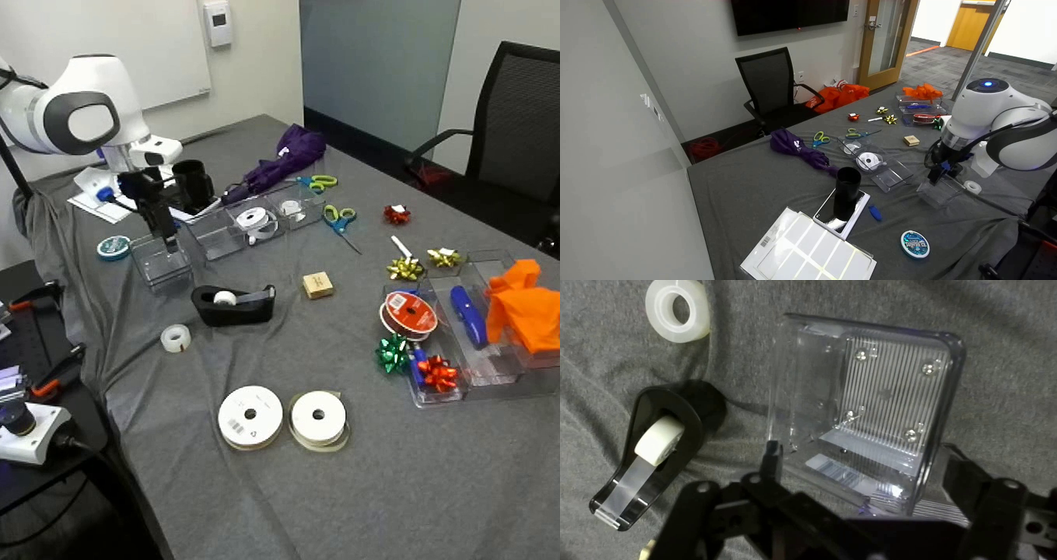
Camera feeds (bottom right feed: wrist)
Which one's nearer, the point at column 810, row 517 or the black tape dispenser at pixel column 703, row 400?
A: the black tape dispenser at pixel column 703, row 400
B: the point at column 810, row 517
B: the point at column 810, row 517
distance from camera to the tape roll at pixel column 701, row 313?
A: 14 cm
B: 26 cm
B: 26 cm
The point at column 615, row 430 or the point at column 848, row 298: which one is nearer the camera?
A: the point at column 848, row 298
B: the point at column 615, row 430
A: the point at column 848, row 298
Tell me the distance from the viewpoint to the point at column 681, row 395.
A: 13 cm
B: 23 cm
B: 23 cm
